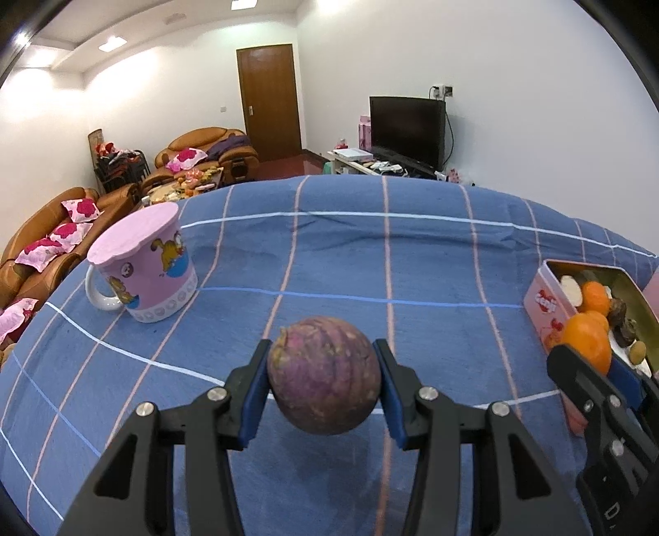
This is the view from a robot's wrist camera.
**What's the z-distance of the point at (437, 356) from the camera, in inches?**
Roughly 6.2 in from the viewpoint.

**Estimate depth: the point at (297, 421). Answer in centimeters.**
Approximately 8.3 cm.

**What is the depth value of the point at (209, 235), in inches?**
The depth is 10.7 in.

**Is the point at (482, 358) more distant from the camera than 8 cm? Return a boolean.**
True

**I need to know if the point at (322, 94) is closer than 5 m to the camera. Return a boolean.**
True

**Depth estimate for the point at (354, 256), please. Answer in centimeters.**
The depth is 23.4 cm.

